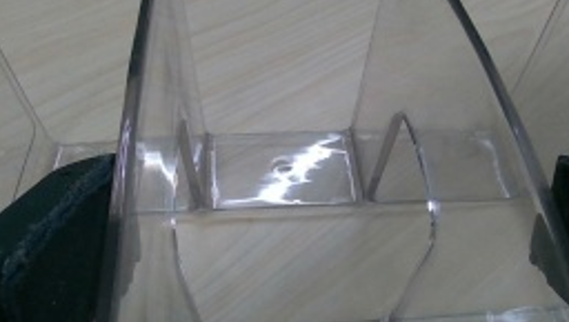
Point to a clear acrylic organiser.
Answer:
[310, 212]

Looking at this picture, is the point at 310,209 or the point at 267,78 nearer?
the point at 310,209

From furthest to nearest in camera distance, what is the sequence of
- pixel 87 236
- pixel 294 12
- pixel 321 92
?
1. pixel 294 12
2. pixel 321 92
3. pixel 87 236

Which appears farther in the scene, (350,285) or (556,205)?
(350,285)

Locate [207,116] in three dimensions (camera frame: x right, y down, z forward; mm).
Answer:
(-43, -25, 273)

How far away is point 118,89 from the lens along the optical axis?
0.284 meters

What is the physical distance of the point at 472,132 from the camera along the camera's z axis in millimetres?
129

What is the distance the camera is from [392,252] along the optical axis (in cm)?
22.5

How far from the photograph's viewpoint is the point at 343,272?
0.218 metres

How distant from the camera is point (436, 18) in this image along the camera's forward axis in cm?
15.2

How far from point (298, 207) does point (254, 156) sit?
3.9 cm

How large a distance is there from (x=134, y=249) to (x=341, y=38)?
25.3cm

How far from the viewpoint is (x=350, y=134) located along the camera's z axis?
26.6cm

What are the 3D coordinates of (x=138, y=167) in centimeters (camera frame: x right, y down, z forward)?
(-2.9, 0.1, 9.6)

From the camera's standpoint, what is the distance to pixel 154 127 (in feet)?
0.402

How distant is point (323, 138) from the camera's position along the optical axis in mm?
264

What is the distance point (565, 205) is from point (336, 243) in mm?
142

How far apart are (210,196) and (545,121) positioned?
195 mm
